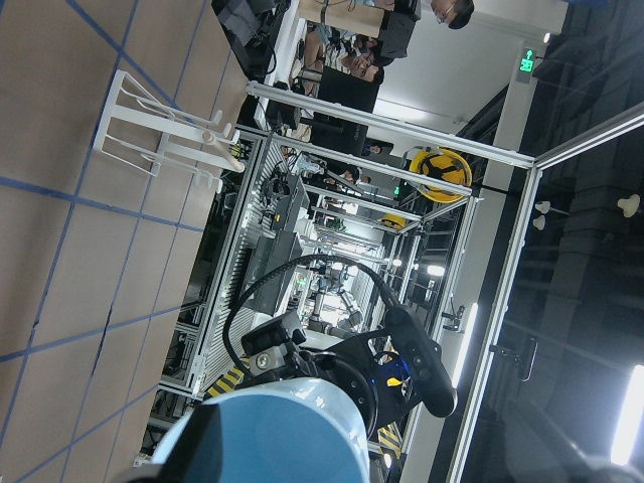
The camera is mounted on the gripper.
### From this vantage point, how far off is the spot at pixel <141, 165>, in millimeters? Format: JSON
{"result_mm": 898}

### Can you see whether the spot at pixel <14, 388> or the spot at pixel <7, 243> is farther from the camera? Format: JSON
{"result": "spot at pixel <14, 388>"}

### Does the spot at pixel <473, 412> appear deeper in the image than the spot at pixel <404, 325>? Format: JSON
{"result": true}

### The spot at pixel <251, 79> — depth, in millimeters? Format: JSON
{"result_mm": 1481}

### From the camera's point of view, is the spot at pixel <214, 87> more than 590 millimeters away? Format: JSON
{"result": true}

